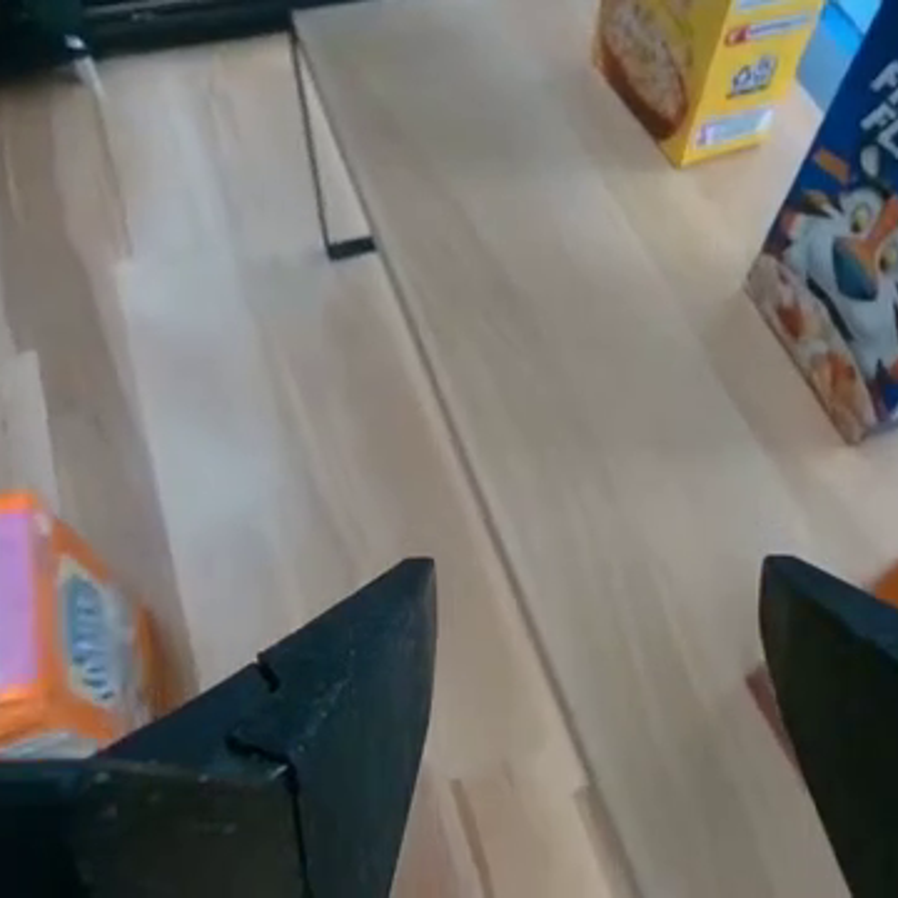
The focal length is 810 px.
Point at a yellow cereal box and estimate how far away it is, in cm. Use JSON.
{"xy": [697, 58], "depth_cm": 27.8}
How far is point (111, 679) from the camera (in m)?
0.29
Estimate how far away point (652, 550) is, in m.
0.24
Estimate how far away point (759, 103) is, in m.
0.30
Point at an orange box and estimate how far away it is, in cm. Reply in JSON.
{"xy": [21, 644], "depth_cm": 22.8}
